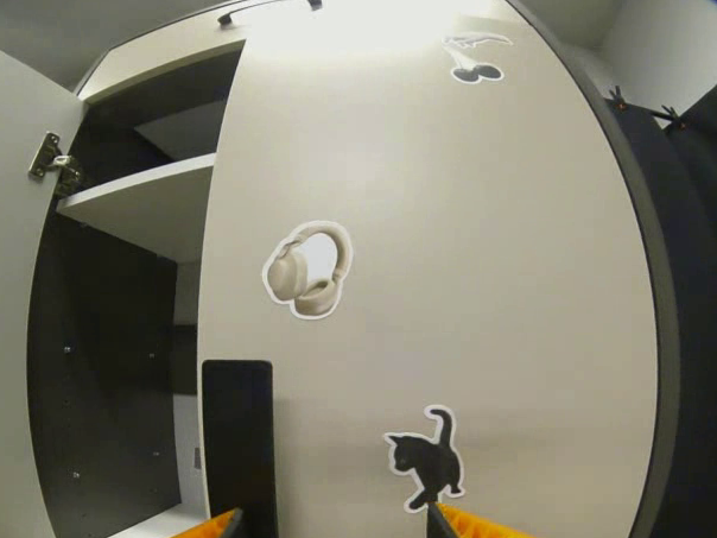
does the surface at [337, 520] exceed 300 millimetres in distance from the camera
no

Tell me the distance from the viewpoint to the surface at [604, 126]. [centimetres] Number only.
19

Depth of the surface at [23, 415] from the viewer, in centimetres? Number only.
21

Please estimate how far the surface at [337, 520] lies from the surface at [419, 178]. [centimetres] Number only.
20

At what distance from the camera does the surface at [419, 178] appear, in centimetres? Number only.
19

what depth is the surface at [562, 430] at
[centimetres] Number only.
14

